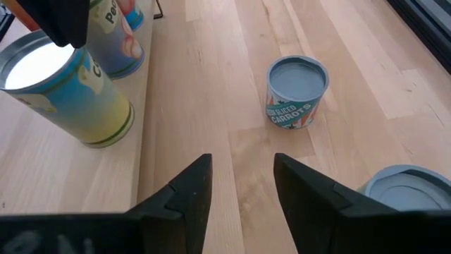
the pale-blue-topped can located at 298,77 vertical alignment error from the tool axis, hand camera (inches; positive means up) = +0.7
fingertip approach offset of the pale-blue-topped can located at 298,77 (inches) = 6.4
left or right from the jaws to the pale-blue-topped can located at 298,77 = right
